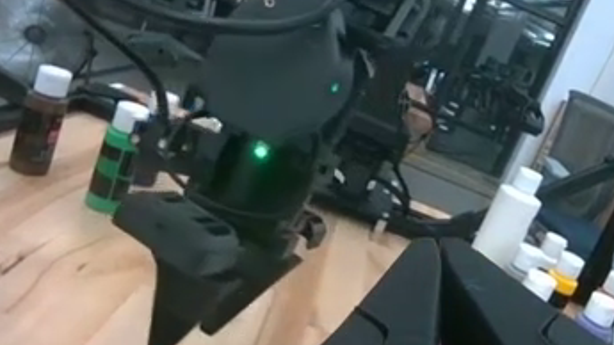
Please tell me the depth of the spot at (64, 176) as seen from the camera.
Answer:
Roughly 60.2 cm from the viewpoint.
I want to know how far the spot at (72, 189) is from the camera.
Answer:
Estimated at 58.3 cm.
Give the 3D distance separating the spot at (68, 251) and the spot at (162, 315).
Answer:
16.3 cm
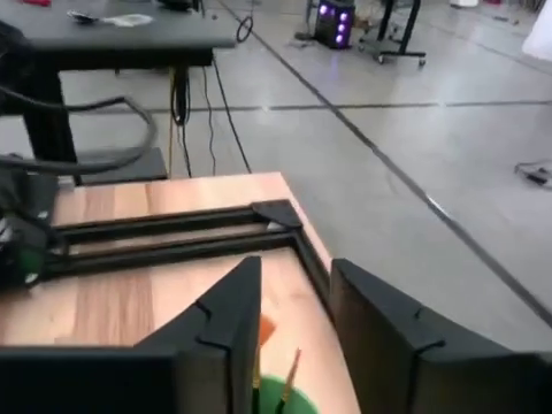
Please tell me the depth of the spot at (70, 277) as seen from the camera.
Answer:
Roughly 42.1 cm from the viewpoint.
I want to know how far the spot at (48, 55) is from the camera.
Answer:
Estimated at 60.9 cm.
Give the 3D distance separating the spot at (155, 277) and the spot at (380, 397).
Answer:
40.4 cm
